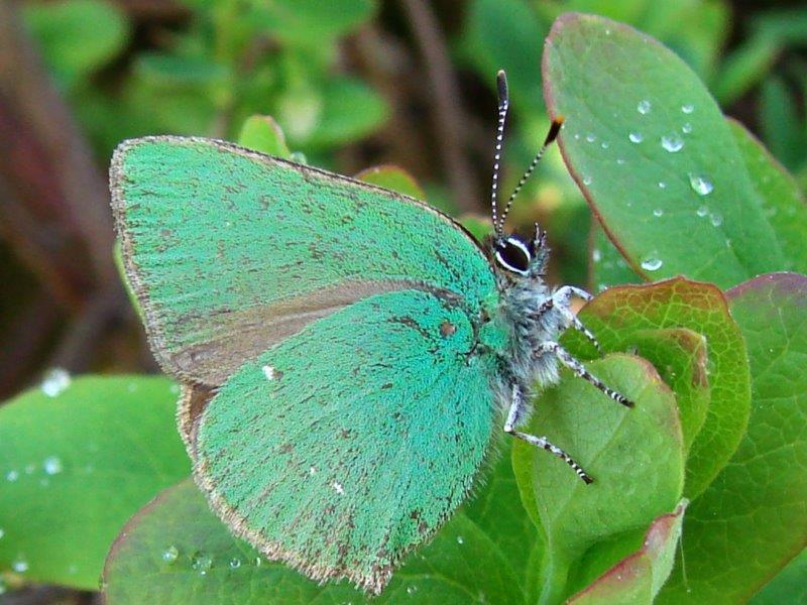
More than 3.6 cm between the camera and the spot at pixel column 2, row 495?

yes

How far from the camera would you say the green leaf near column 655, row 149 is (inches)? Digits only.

2.2

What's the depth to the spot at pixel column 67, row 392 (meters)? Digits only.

0.065

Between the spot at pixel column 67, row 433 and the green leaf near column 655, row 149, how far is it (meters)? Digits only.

0.028

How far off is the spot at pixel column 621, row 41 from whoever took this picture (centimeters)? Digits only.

5.6

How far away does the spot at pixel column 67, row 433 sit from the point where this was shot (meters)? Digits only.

0.064

